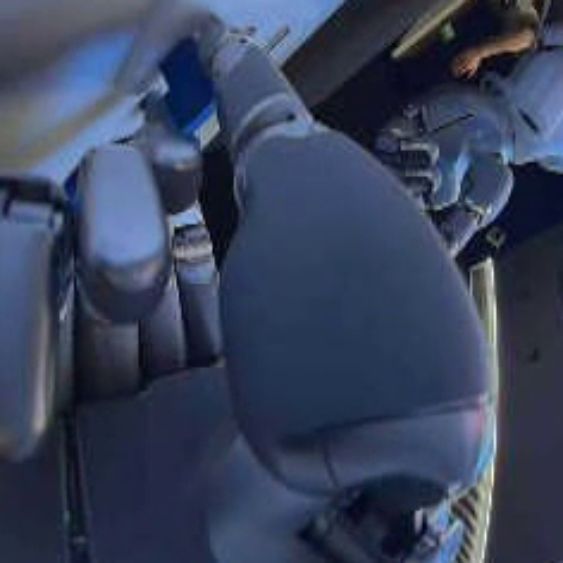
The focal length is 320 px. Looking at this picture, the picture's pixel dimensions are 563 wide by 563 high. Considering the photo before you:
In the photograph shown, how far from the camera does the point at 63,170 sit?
14.8 centimetres

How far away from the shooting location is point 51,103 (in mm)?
92

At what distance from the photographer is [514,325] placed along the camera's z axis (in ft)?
6.772

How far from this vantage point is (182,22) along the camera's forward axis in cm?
9.4

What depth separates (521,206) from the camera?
2317mm

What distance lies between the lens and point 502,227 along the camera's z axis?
2532mm

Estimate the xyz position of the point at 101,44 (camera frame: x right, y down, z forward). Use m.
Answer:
(-0.063, -0.063, 0.084)

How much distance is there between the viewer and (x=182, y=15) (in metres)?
0.090

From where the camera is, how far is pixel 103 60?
9.3 centimetres

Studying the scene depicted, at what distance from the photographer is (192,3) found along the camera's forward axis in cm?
8.9
